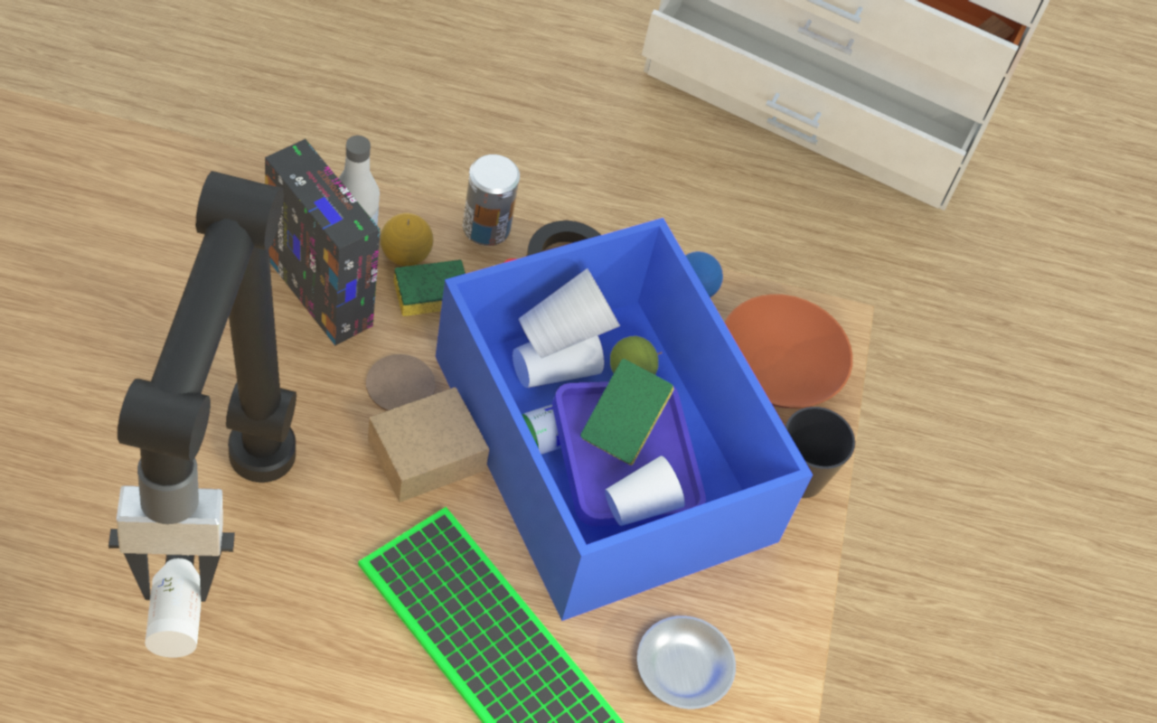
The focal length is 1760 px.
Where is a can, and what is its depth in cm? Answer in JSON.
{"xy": [490, 200], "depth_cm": 230.5}
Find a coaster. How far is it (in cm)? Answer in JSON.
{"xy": [399, 381], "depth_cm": 224.9}
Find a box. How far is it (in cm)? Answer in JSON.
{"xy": [324, 242], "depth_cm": 212.9}
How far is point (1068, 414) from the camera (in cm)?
319.7
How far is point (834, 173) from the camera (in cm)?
343.8
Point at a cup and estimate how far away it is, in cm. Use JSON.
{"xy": [569, 316], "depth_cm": 216.7}
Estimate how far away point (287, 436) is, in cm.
214.7
